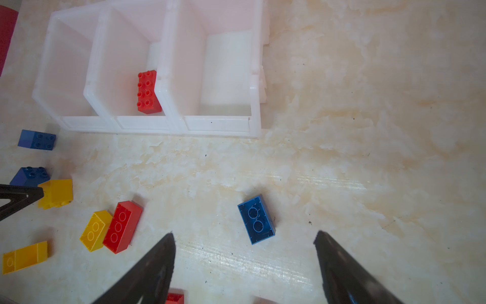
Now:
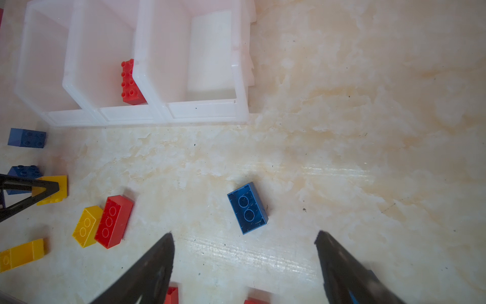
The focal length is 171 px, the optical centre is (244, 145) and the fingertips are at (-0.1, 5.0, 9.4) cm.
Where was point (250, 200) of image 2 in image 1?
[259, 211]
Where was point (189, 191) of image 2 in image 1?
[198, 200]
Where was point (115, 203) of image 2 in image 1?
[125, 208]
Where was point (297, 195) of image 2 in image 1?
[304, 209]
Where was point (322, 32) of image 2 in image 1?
[330, 57]
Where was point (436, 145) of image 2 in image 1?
[432, 168]
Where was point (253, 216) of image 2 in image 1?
[262, 228]
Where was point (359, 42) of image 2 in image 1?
[364, 69]
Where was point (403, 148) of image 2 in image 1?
[402, 169]
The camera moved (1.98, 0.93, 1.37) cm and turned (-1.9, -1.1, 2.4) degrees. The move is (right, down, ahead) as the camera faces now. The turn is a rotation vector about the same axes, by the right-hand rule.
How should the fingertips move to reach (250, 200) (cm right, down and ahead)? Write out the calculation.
In image 1: (259, 211)
Lens distortion: small
With the camera's turn undone = (259, 211) rotated by (1.9, 1.1, -2.4) degrees = (265, 204)
Shift in x = 265 - 250 = 15 px
Pixels from centre = 265 - 244 = 21 px
Depth = (focal length * move right - pixels from centre * move ahead) / shift = (171 * 1.98 - 21 * 1.37) / 15 = (338.58 - 28.77) / 15 = 309.81 / 15 = 20.7 cm
Right of the camera ~ 0.7 cm
Down from the camera ~ 6.2 cm
Offset = (right, down, depth) - fingertips = (0.7, 6.2, 20.7) - (-0.1, 5.0, 9.4) = (0.8, 1.2, 11.3) cm
If I closed now, would that point be between the fingertips? no
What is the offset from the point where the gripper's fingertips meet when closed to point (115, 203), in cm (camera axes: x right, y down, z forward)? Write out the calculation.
In image 1: (125, 208)
Lens distortion: small
With the camera's turn undone = (125, 208) rotated by (1.9, 1.1, -2.4) degrees = (134, 206)
Shift in x = 134 - 115 = 19 px
Pixels from centre = 134 - 244 = -110 px
Depth = (focal length * move right - pixels from centre * move ahead) / shift = (171 * 1.98 - (-110) * 1.37) / 19 = (338.58 - (-150.7)) / 19 = 489.28 / 19 = 25.8 cm
Right of the camera ~ -19.5 cm
Down from the camera ~ 8.2 cm
Offset = (right, down, depth) - fingertips = (-19.5, 8.2, 25.8) - (-0.1, 5.0, 9.4) = (-19.4, 3.2, 16.4) cm
If I closed now, would that point be between the fingertips? no
